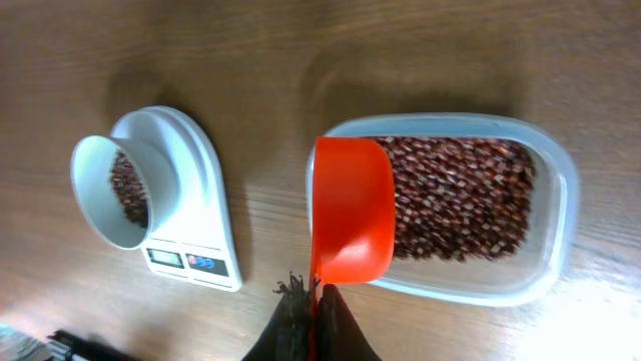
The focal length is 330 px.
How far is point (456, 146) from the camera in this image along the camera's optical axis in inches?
8.69

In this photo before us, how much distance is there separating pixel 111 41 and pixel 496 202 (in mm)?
447

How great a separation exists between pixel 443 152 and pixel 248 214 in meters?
0.22

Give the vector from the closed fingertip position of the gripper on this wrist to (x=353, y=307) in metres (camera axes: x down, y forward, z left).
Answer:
(0.098, 0.244, -0.037)

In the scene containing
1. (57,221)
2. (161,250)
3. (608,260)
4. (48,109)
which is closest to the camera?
(608,260)

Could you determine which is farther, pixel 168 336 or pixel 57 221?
pixel 57 221

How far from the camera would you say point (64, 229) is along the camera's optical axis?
21.95 inches

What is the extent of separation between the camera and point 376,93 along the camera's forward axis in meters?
0.27

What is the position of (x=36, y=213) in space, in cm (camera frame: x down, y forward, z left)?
(6.0, 58.7, 51.3)

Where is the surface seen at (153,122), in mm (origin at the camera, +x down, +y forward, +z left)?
(-60, 339, 172)

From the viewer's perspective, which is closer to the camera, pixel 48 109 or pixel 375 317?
pixel 375 317

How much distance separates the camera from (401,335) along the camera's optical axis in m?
0.32

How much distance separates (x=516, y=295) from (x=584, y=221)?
9.0 cm

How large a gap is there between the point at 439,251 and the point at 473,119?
0.339 ft

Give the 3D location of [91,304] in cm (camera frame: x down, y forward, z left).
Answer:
(22.7, 58.8, 41.3)

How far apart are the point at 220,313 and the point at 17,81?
477 millimetres

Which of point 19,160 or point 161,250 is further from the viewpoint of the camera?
point 19,160

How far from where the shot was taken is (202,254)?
38.9 centimetres

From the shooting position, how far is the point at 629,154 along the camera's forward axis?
21.2cm

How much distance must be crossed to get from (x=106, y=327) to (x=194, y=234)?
0.38m

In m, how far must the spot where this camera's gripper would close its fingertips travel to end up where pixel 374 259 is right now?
0.02

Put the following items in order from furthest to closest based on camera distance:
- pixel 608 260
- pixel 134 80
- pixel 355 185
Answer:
pixel 134 80, pixel 608 260, pixel 355 185

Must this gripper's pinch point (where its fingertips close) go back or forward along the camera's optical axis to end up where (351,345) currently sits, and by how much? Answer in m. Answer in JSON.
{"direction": "back", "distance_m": 0.035}

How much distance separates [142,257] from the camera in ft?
1.57

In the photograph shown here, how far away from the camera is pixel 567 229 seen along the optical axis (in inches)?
6.86

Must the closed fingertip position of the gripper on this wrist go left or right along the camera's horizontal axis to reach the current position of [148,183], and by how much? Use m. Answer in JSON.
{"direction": "left", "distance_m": 0.157}

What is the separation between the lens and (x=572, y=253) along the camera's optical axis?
240 mm
